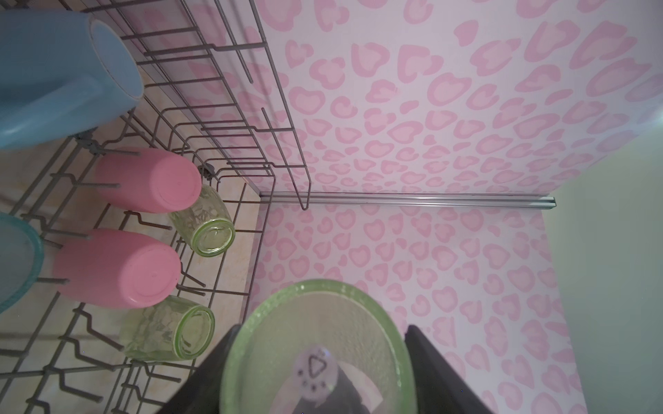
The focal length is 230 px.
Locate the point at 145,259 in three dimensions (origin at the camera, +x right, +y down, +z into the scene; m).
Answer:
(-0.173, 0.048, 0.226)

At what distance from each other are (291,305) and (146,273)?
0.723ft

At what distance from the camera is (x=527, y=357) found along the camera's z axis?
2.074 feet

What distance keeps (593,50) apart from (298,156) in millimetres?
567

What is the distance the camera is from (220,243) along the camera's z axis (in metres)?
0.361

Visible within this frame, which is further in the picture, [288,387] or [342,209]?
[342,209]

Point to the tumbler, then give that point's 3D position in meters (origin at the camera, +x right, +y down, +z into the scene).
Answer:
[319, 344], at (-0.001, 0.040, 0.073)

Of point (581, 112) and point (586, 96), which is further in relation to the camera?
point (581, 112)

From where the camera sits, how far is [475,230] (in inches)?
29.56

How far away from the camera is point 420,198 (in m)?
0.780

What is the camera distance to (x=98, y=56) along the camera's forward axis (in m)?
0.168

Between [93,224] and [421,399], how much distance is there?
39.0 centimetres

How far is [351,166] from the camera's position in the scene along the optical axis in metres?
0.670

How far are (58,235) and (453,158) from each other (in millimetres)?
747

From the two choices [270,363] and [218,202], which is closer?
[270,363]

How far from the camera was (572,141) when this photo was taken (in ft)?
1.723

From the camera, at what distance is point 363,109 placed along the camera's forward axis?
0.480m

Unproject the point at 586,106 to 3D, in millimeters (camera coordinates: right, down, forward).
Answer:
(506, -180, 443)
